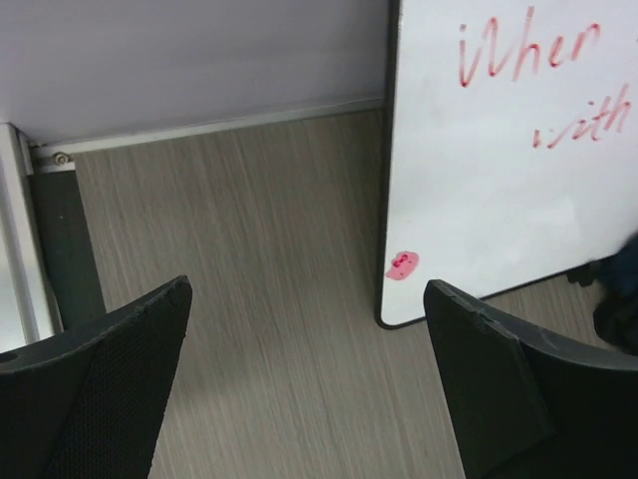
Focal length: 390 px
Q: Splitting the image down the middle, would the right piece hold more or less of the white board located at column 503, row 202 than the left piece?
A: more
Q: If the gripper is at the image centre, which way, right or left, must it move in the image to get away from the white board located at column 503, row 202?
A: left
